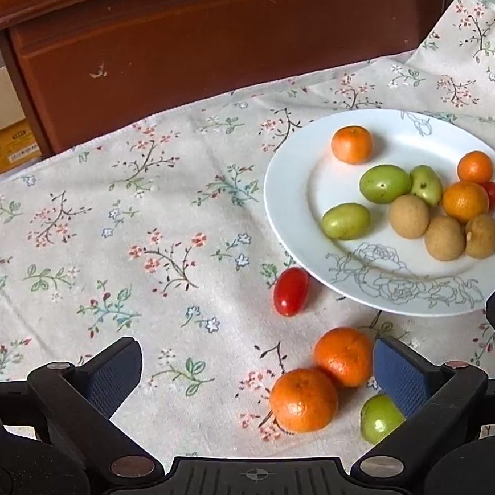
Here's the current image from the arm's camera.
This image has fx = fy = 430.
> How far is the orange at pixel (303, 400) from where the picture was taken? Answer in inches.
Roughly 7.4 in from the viewpoint.
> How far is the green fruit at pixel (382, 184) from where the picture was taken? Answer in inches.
Roughly 11.0 in from the viewpoint.
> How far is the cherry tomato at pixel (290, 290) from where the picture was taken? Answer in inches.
Roughly 9.6 in from the viewpoint.
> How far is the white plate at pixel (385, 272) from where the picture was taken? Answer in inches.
Roughly 10.1 in from the viewpoint.
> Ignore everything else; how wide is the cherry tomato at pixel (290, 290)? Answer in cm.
About 2.0 cm, judging by the image.
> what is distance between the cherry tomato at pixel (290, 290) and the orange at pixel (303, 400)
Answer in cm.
approx 7.2 cm
